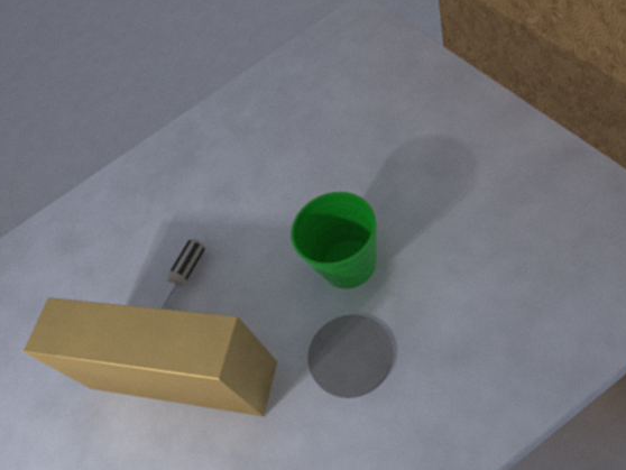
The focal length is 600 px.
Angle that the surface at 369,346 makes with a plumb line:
90 deg
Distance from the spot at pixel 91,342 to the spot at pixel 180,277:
6.2 inches
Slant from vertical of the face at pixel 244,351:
0 deg
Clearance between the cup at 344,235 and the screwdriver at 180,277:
5.7 inches
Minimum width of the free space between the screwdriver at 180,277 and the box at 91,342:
0.5 inches
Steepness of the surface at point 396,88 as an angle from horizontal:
0 deg
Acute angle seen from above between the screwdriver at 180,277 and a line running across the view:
65 deg
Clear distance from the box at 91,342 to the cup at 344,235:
3.6 inches
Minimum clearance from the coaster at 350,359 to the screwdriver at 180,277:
7.1 inches
